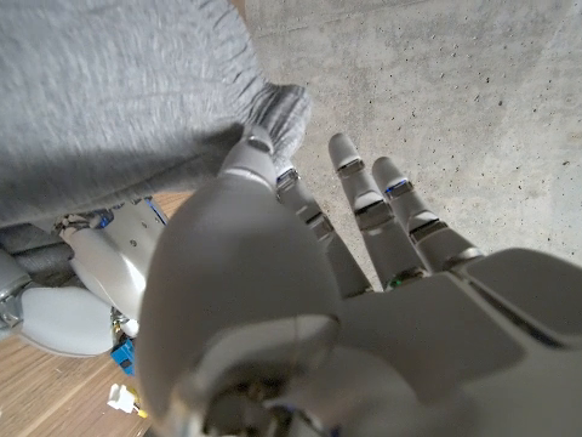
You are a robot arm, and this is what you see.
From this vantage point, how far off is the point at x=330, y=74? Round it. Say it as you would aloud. Seventy-one centimetres
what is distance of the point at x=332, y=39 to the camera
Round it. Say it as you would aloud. Sixty-nine centimetres
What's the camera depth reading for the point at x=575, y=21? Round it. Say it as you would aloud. Sixty-one centimetres
